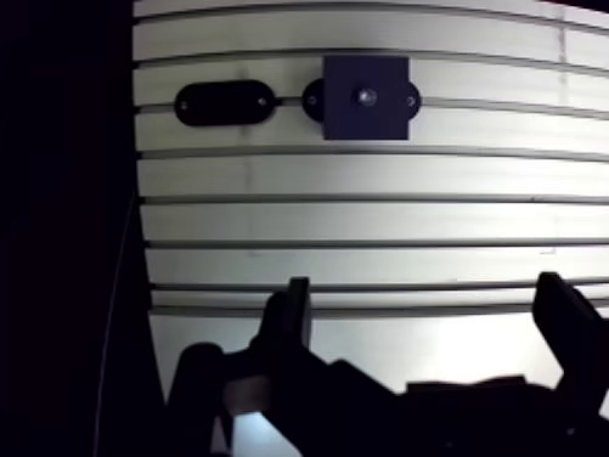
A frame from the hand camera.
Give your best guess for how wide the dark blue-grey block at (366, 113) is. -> 7.1 centimetres
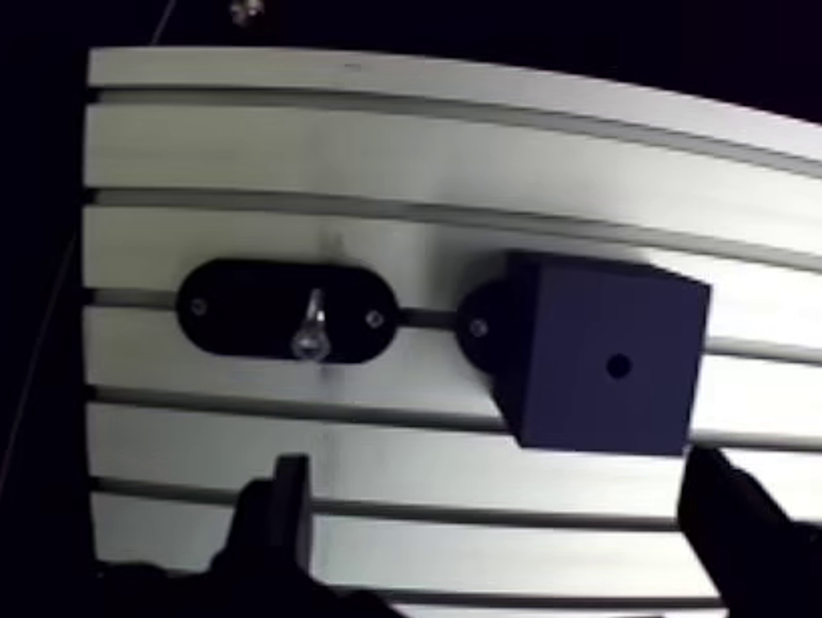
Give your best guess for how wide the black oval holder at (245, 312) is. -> 4.6 centimetres
